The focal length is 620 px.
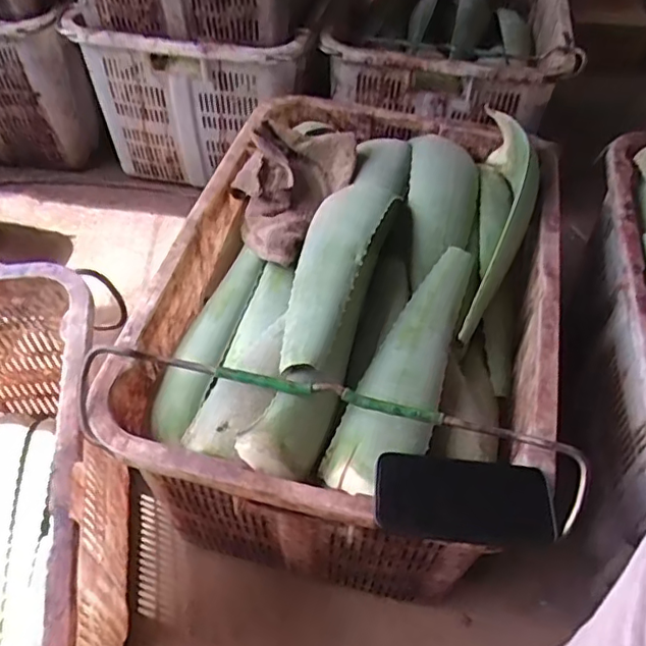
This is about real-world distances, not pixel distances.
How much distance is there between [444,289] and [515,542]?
354 millimetres

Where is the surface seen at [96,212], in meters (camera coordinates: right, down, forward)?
(-0.515, -0.251, 1.409)

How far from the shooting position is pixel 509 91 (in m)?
1.374

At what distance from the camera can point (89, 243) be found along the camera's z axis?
1.338 m

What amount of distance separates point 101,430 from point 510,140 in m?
0.749

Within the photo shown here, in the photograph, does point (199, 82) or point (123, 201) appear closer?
point (199, 82)

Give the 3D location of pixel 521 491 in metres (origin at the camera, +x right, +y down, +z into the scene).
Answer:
(0.187, 0.159, 0.585)

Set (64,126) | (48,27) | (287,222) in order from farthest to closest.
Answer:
(64,126), (48,27), (287,222)

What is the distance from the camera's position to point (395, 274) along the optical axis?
2.877 ft

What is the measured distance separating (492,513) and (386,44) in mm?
1040

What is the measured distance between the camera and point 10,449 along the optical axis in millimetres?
891

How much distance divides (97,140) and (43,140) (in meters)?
0.123

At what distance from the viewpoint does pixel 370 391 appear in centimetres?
67.8

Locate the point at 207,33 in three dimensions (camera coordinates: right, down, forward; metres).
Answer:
(-0.217, -0.545, 1.167)

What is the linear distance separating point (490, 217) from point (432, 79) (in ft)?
1.589

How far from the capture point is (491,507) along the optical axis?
0.572 meters

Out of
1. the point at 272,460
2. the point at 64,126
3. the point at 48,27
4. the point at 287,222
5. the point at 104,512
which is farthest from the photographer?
the point at 64,126

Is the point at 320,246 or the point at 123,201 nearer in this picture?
the point at 320,246

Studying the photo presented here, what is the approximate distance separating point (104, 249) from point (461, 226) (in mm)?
769

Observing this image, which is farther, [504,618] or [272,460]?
[504,618]

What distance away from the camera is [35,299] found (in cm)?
78.0

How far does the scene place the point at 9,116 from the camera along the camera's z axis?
1.412 metres

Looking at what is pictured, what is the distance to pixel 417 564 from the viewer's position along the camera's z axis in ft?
2.318
